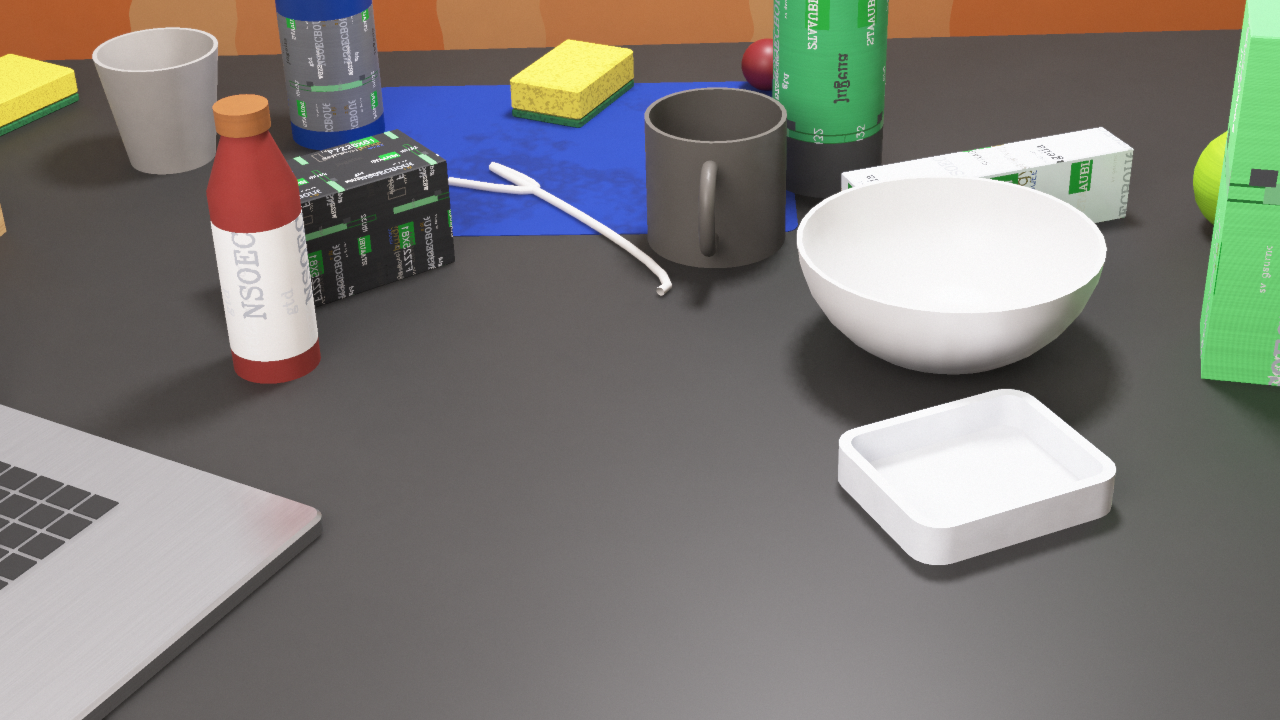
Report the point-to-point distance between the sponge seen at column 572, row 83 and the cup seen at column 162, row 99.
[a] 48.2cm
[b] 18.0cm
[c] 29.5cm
[c]
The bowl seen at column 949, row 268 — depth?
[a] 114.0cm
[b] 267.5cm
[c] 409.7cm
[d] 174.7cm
[a]
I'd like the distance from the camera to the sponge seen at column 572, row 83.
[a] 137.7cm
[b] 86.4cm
[a]
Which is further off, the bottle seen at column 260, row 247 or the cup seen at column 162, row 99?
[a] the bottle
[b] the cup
[b]
